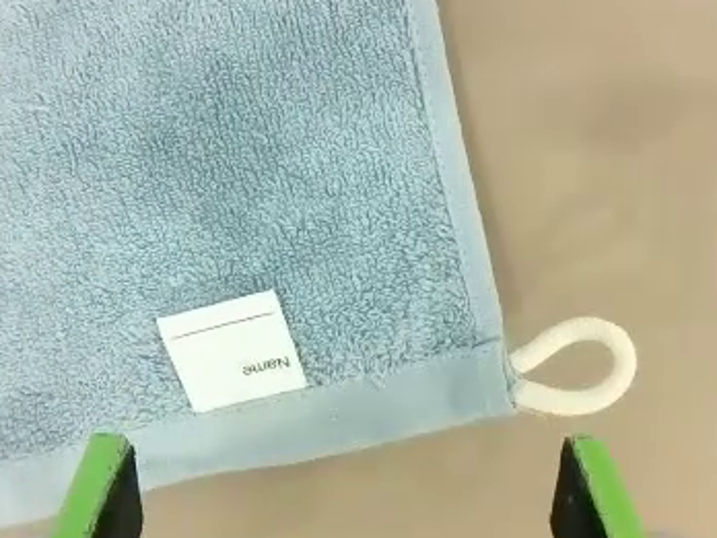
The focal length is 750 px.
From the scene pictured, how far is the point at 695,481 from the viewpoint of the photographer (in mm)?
231

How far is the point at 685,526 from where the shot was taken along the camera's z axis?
237 mm

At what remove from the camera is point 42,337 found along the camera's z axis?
192 millimetres

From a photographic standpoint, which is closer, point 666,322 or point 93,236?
point 93,236

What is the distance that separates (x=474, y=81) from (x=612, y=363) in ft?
0.305

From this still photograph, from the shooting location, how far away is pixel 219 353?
0.198 m

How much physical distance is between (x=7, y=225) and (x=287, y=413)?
0.092 meters

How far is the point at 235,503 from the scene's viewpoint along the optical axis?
0.702 ft

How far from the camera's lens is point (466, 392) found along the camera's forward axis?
8.24 inches

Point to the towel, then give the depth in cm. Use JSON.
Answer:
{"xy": [120, 104], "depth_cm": 17.5}

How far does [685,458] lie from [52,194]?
20.9 centimetres

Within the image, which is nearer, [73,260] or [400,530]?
[73,260]

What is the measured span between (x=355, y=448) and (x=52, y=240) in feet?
0.335

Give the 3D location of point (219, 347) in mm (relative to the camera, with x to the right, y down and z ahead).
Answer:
(-37, 21, 197)

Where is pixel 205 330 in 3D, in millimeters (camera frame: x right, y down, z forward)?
(-41, 17, 195)

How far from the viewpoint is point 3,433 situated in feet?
0.656

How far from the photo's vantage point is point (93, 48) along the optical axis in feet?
0.560
